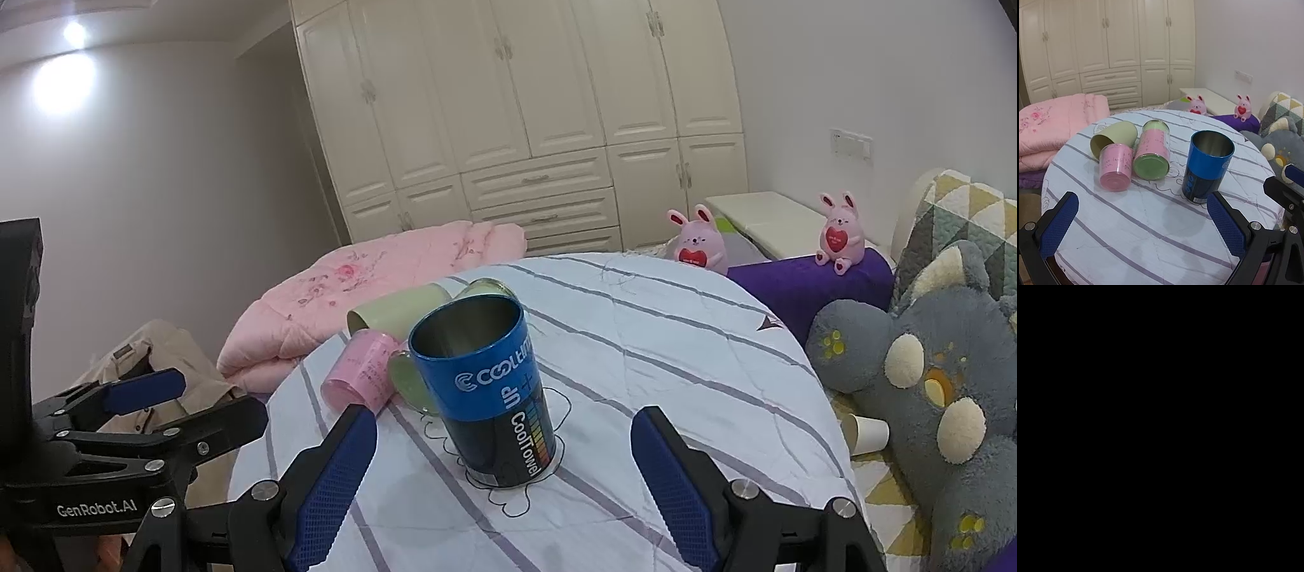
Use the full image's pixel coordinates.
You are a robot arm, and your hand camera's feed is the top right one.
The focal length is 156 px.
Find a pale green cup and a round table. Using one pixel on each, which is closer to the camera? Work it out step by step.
Pale green cup: pixel (1113, 137), depth ~ 30.6 cm
Round table: pixel (1145, 234), depth ~ 20.4 cm
Compare the depths: 20.4 < 30.6
Closer: round table
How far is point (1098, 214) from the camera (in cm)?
23.3
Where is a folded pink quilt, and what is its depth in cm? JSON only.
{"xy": [1044, 131], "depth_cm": 82.0}
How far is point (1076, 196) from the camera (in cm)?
10.6
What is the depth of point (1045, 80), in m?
1.634
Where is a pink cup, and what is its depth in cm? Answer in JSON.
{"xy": [1116, 170], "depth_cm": 25.1}
